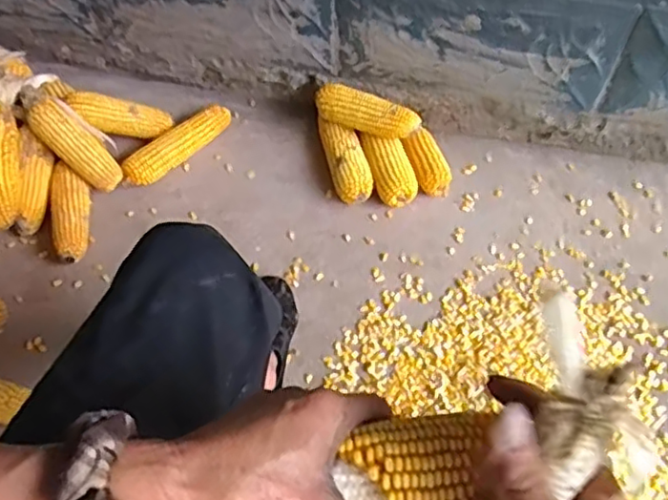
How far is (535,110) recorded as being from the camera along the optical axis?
1003 mm

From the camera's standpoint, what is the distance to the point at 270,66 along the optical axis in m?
1.057

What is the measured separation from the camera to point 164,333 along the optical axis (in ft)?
1.436

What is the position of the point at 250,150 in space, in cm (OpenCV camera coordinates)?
(-14.6, -17.4, 111.2)

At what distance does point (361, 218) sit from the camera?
1037 mm

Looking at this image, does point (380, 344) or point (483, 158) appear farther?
point (483, 158)

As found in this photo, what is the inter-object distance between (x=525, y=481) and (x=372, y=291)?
72.0 centimetres

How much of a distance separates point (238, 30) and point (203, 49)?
0.097 metres

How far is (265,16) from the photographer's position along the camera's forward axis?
95.8cm

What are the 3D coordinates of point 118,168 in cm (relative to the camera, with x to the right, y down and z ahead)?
(-34.6, -13.1, 102.6)

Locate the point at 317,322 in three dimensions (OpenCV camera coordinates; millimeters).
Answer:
(-25, 108, 945)

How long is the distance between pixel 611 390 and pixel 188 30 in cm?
96.0

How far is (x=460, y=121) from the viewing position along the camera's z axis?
108.9 cm

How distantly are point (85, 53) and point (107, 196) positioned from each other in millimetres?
302

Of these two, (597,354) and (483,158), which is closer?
(597,354)

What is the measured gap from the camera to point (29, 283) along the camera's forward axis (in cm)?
100.3

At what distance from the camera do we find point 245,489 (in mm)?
274

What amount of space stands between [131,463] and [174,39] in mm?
937

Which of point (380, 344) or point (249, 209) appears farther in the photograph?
point (249, 209)

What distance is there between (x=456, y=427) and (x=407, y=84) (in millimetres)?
792

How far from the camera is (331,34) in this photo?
968mm
